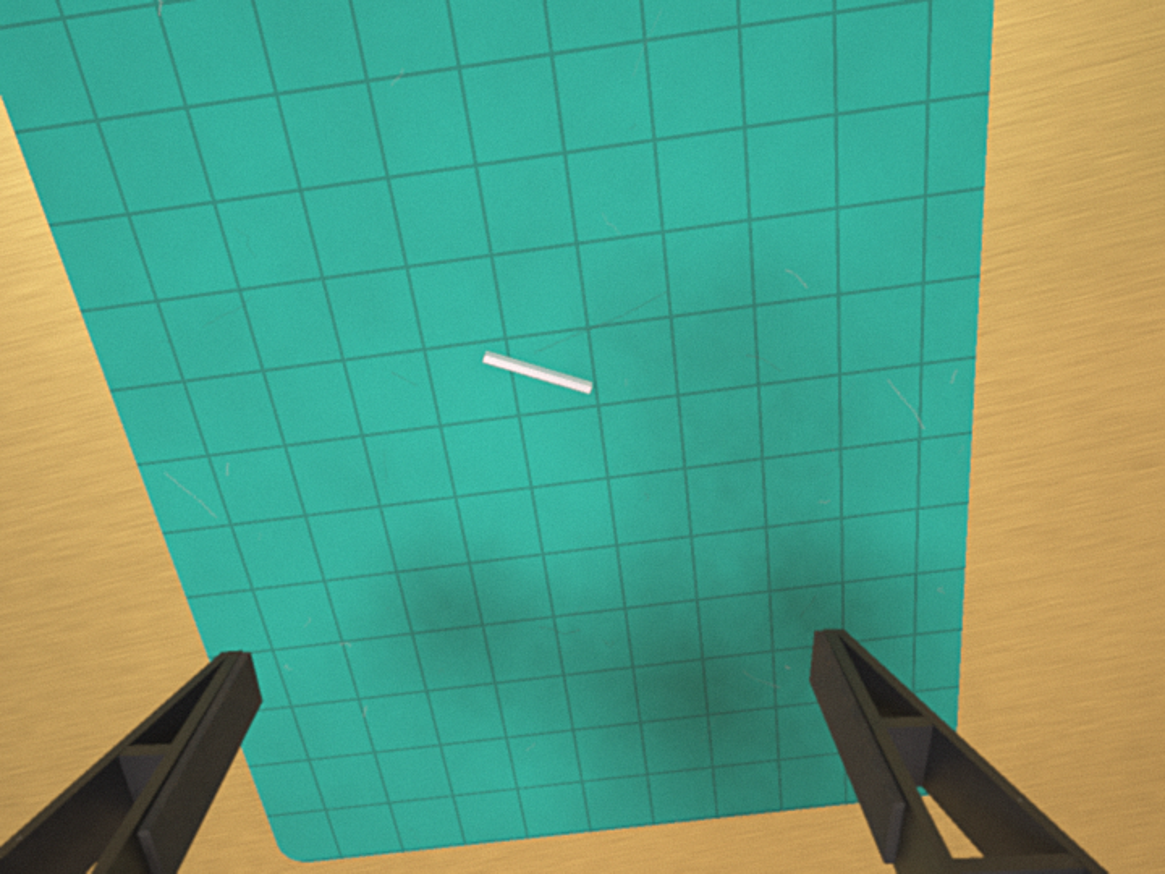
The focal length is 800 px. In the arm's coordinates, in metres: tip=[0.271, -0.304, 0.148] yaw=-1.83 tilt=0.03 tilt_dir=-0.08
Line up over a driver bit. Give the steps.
Driver bit: at (538, 373)
Where the gripper would land: (551, 427)
Offset right in the image: about -0.003 m
Offset up in the image: about 0.021 m
Image right, in the arm's axes = (cos(yaw), sin(yaw)) = (cos(-1.83), sin(-1.83)) = (-0.256, -0.967)
Image up, in the arm's axes = (-sin(yaw), cos(yaw)) = (0.967, -0.256)
Move = offset right * image right + offset up * image up = -0.003 * (-0.256, -0.967) + 0.021 * (0.967, -0.256) = (0.021, -0.002) m
Target = tip + move = (0.271, -0.304) + (0.021, -0.002) = (0.292, -0.306) m
Length of the move = sqrt(0.021^2 + (-0.002)^2) = 0.021 m
Lined up before the move (within 0.02 m)? 0.021 >= 0.02, so no
